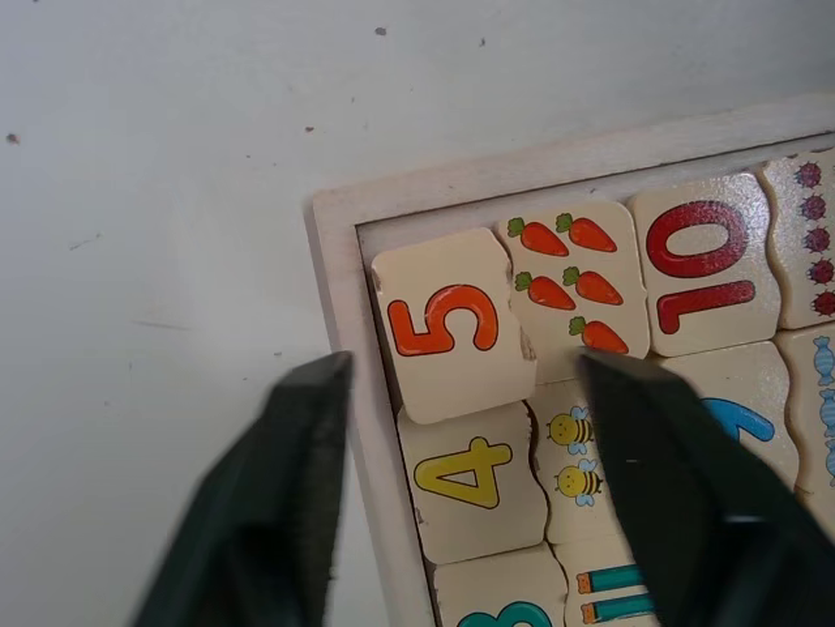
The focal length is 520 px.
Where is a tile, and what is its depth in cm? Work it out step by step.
Position in the image: (702, 229)
Opposite edges: (695, 182), (721, 346)
Size in the image = √((721 - 695)² + (346 - 182)²) = 166 px
Physical size ≈ 3.5 cm
Distance = focal length · physical size / size in the image = 520 · 3.5 / 166 = 11.0 cm
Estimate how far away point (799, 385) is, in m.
0.109
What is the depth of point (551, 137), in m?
0.109
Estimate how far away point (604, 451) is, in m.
0.085
